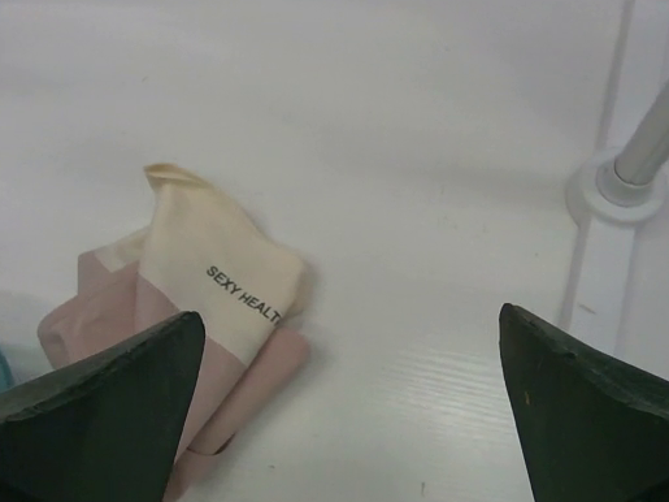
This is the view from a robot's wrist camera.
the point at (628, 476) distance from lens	2.9 inches
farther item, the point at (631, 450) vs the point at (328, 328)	The point at (328, 328)
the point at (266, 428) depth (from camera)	12.4 inches
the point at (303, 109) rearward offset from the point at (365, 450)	3.5 inches
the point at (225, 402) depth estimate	11.5 inches
